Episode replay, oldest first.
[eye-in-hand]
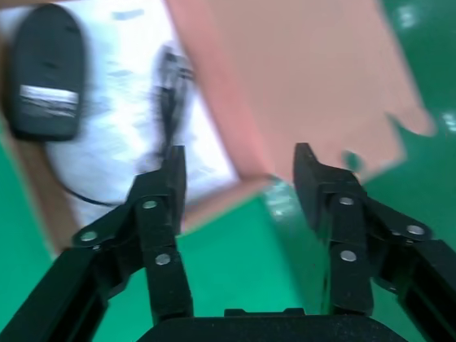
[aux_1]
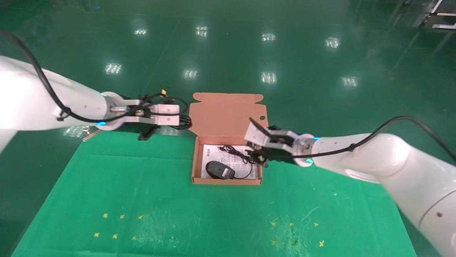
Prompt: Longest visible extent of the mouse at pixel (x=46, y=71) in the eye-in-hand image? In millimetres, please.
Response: 118 mm

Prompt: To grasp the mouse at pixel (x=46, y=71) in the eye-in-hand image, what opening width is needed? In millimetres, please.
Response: 62 mm

